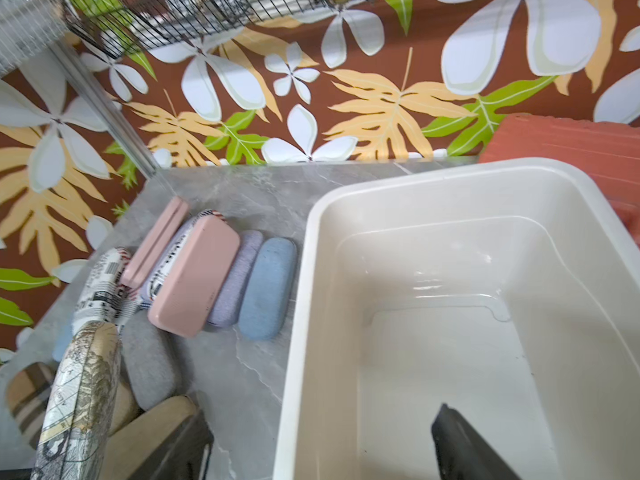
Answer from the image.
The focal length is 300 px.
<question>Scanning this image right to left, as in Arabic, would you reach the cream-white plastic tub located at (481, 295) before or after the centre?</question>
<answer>Before.</answer>
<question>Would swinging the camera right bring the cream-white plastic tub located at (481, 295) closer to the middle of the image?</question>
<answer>Yes.</answer>
